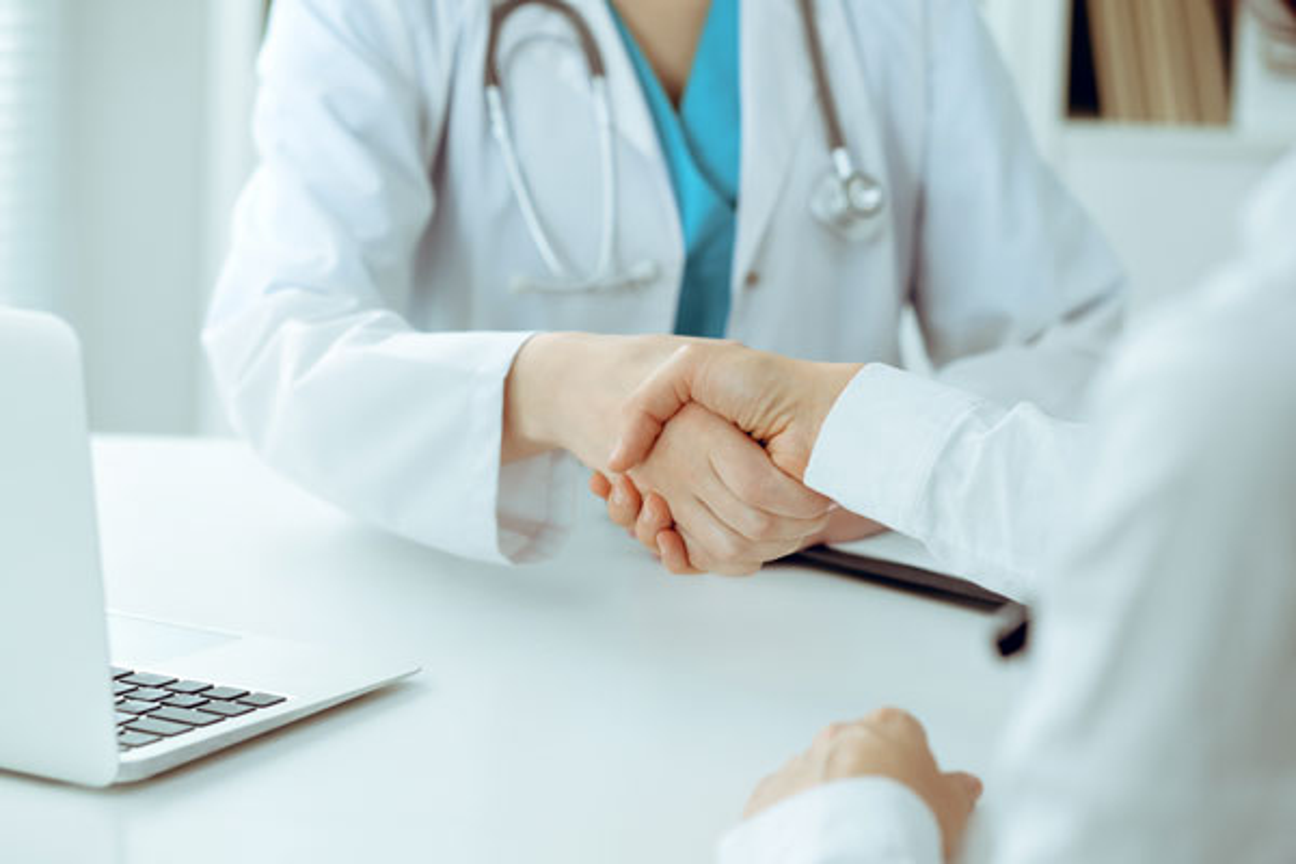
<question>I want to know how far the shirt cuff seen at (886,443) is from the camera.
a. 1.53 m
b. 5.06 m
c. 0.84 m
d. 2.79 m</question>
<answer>a</answer>
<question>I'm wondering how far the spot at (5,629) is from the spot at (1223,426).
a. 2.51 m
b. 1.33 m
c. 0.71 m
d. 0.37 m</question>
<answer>c</answer>
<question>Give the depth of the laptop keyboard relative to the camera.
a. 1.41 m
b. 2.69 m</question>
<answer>a</answer>
